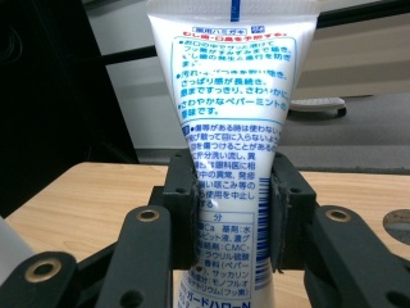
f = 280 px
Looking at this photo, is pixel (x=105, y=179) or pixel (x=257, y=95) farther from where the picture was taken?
pixel (x=105, y=179)
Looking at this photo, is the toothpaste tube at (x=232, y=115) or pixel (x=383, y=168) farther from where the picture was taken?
pixel (x=383, y=168)
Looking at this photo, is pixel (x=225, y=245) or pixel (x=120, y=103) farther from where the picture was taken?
pixel (x=120, y=103)
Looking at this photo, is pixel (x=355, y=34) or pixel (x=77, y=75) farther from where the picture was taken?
pixel (x=77, y=75)
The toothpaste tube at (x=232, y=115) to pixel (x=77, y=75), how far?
131.5 centimetres
